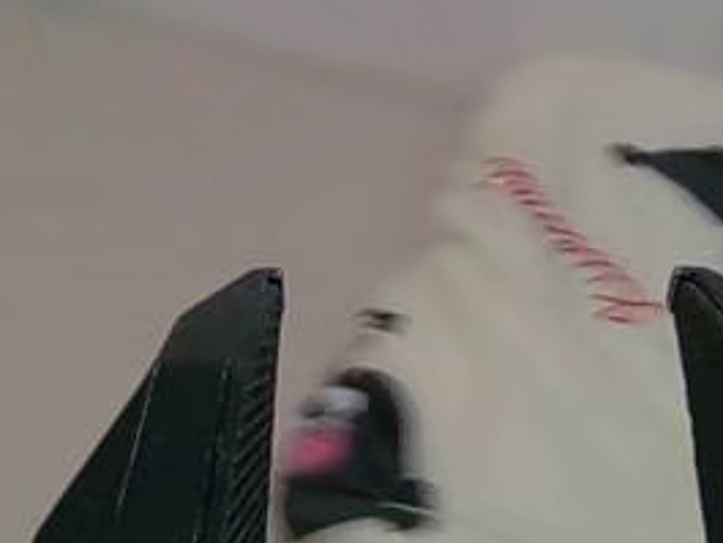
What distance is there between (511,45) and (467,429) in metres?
0.436

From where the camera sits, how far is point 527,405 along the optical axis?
0.576 metres

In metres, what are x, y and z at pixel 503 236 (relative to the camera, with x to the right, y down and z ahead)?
(0.086, -0.022, 0.675)

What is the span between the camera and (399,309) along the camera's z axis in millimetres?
620

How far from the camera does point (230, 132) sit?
0.840m

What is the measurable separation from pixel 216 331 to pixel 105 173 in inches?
28.40

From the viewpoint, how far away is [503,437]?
555 mm

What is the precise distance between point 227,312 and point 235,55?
86.1 centimetres

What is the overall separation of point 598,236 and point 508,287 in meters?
0.089

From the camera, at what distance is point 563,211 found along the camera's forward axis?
703mm

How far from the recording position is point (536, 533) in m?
0.520

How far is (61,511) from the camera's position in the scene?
77 millimetres

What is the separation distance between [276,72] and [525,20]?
0.690 ft

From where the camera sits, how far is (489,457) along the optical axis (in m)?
0.545

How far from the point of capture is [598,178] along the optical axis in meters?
0.729

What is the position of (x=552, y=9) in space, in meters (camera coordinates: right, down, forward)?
(0.153, -0.210, 0.873)

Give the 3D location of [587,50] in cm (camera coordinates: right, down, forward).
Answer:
(18.2, -17.8, 87.8)
